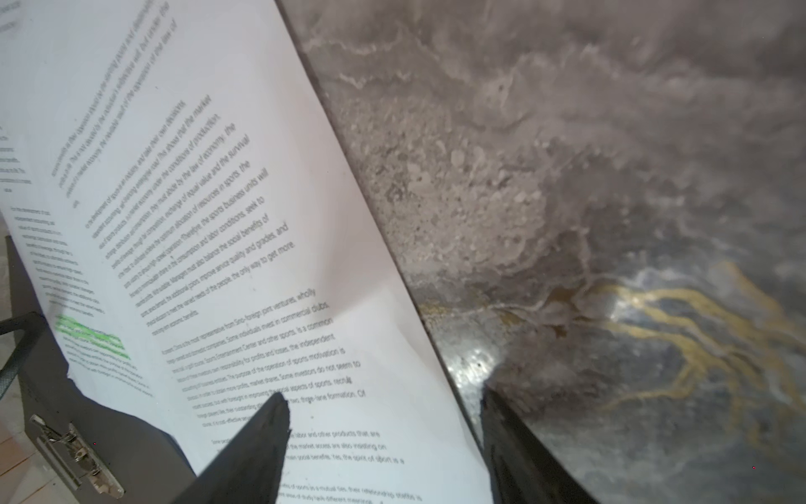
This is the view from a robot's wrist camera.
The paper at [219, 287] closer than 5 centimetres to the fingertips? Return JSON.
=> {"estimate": false}
